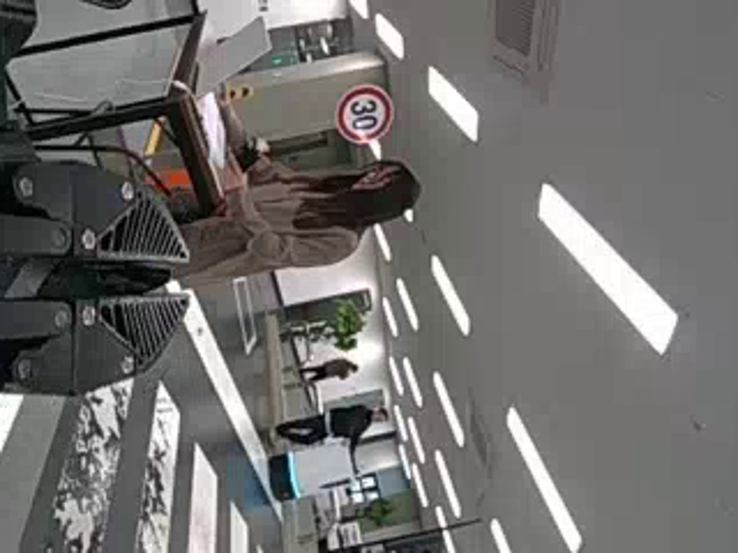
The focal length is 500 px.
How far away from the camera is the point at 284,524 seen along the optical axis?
6.558 meters

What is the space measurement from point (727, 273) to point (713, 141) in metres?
0.512

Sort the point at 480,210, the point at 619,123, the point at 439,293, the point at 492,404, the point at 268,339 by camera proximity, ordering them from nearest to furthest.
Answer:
the point at 619,123, the point at 480,210, the point at 492,404, the point at 439,293, the point at 268,339

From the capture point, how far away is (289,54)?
826.7 centimetres

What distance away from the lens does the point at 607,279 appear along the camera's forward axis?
2.820 m

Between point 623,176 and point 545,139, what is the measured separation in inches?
33.54

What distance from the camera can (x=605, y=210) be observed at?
2.768 meters

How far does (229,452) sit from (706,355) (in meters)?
3.864

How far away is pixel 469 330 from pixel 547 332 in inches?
79.73

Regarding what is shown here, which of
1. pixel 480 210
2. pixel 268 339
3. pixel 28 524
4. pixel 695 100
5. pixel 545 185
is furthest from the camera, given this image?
pixel 268 339

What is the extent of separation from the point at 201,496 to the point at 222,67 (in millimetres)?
3131

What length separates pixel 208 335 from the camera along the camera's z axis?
15.548ft

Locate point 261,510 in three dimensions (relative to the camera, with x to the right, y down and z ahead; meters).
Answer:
(-1.179, 2.566, 5.424)

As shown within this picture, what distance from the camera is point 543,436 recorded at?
4.275 metres

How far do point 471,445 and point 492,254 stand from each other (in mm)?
3189

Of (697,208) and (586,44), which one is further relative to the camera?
(586,44)

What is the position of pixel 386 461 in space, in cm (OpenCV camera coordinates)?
(39.6, 441.0, 1192.8)

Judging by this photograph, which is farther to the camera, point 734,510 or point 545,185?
point 545,185

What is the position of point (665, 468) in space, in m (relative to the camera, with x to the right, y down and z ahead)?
(1.541, 1.005, 2.673)

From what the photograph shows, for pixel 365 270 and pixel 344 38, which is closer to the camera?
pixel 344 38

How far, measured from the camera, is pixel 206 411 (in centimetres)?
413.8

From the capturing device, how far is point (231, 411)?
16.304ft

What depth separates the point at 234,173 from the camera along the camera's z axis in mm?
1432
